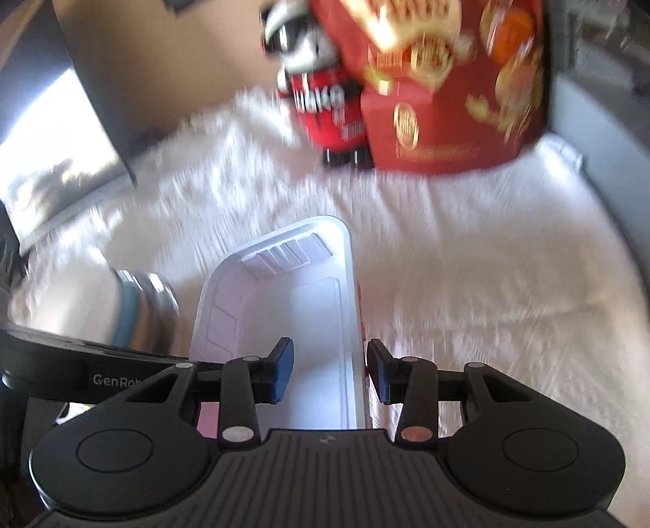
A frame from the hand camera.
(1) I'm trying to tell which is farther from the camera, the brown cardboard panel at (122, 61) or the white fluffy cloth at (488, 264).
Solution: The brown cardboard panel
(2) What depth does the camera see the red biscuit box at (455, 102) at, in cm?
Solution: About 25cm
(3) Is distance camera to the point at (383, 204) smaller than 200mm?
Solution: No
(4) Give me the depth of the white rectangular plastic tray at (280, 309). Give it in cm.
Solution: About 17cm
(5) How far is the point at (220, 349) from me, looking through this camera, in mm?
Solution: About 158mm
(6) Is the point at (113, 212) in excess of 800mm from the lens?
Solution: No
